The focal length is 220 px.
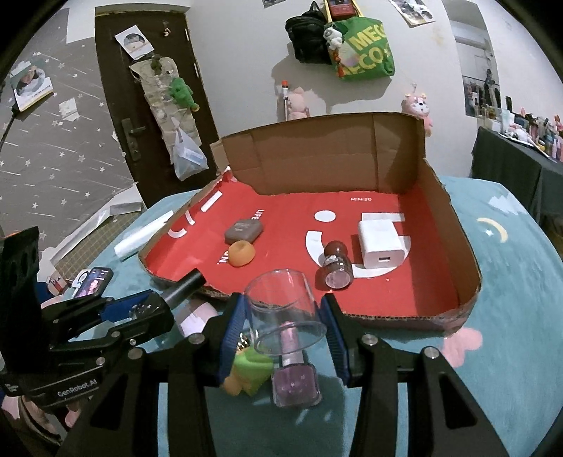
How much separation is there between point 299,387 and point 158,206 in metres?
0.645

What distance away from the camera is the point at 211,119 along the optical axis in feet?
4.589

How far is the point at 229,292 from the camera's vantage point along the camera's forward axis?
23.9cm

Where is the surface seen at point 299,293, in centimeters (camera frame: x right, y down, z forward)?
(0.9, 2.4, 10.5)

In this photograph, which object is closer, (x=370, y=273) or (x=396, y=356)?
(x=396, y=356)

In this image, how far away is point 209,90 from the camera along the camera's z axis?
1.259 metres

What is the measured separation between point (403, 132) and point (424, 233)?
163 mm

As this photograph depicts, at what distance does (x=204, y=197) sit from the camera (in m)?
0.354

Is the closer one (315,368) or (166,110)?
(315,368)

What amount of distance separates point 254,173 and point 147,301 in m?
0.322

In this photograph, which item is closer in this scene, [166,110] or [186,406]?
[186,406]

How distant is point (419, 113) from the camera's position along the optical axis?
82.9 cm

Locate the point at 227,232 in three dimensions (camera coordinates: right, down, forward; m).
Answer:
(-0.081, -0.017, 0.310)

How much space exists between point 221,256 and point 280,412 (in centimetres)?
22.1

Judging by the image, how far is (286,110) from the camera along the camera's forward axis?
1.123 m

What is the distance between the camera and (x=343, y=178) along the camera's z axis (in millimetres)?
352

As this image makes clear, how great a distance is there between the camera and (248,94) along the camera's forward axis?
47.60 inches

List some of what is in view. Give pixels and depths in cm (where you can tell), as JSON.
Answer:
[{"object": "pale lilac case", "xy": [193, 315], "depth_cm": 18.7}, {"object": "clear plastic cup", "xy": [285, 302]}, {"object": "purple nail polish bottle", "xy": [293, 373], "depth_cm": 13.9}, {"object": "green-yellow toy", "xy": [248, 373], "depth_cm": 13.2}]
